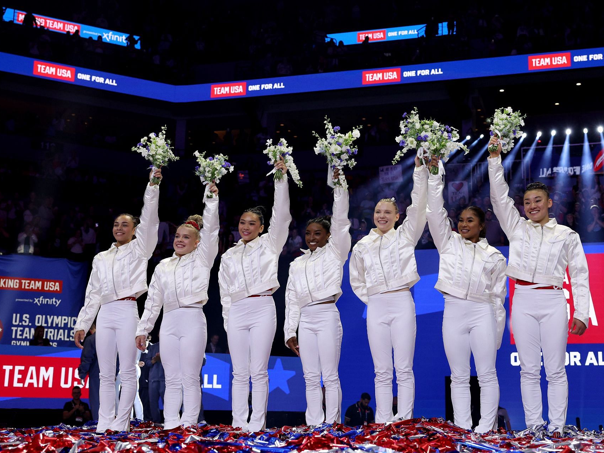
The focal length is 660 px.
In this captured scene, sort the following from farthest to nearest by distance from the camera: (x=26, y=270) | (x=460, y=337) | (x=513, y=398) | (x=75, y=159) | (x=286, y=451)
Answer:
1. (x=75, y=159)
2. (x=26, y=270)
3. (x=513, y=398)
4. (x=460, y=337)
5. (x=286, y=451)

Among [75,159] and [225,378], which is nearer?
[225,378]

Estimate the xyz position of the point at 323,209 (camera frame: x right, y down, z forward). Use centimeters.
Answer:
(52, -41, 1579)

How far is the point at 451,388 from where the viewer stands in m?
5.66

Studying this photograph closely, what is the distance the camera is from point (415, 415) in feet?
35.5

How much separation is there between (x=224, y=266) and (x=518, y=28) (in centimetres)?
1376

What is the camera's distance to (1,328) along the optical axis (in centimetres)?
1269

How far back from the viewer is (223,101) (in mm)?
20350

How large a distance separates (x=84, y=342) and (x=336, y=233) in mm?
4060

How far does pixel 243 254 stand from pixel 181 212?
1035 cm

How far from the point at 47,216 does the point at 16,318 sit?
3.32 meters

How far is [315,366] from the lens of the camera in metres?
5.91

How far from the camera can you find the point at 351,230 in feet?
45.0

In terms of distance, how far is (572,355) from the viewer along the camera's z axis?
10.3 m

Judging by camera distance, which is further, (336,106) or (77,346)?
(336,106)

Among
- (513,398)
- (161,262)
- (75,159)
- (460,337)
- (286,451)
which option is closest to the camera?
(286,451)

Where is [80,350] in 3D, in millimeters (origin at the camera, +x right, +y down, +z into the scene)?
(-3390, 1896, 10089)

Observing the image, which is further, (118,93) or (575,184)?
(118,93)

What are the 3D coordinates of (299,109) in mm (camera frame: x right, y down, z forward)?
(-67, -3588, 20315)

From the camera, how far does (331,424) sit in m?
5.59

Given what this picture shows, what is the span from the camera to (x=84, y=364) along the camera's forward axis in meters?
7.96

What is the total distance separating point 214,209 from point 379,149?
12.4 m

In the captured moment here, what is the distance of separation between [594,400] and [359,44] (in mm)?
13342
